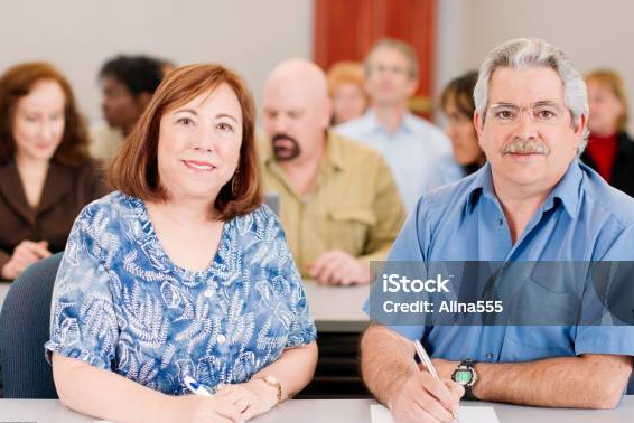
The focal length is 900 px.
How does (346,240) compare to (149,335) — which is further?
(346,240)

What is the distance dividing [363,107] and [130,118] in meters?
2.00

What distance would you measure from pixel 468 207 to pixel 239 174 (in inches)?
20.6

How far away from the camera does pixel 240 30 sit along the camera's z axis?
293 inches

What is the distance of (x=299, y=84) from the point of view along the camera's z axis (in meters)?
3.67

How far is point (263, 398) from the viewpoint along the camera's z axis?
1683 millimetres

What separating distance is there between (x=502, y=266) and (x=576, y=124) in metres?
0.34

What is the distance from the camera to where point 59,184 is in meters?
3.35

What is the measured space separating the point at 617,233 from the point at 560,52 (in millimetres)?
411

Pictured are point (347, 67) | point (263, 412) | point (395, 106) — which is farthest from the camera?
point (347, 67)

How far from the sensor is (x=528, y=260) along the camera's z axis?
1.94 meters

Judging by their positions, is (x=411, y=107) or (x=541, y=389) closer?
(x=541, y=389)

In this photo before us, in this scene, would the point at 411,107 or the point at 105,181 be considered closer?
the point at 105,181

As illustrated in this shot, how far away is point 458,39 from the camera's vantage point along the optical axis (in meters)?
7.52

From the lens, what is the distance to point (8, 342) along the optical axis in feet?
6.15

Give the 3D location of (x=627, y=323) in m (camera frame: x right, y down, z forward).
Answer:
(0.61, 0.22, 1.79)

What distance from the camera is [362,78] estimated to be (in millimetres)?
6240

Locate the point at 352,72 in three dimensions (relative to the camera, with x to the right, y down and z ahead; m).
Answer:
(0.25, -0.98, 6.35)

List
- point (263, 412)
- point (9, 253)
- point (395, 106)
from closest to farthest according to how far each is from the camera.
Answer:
point (263, 412), point (9, 253), point (395, 106)

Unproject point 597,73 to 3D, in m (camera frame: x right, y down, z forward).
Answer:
(1.82, -0.90, 5.90)

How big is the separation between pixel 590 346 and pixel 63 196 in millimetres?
2175

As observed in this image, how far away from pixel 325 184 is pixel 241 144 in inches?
59.4

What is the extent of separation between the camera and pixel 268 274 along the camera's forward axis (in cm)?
193
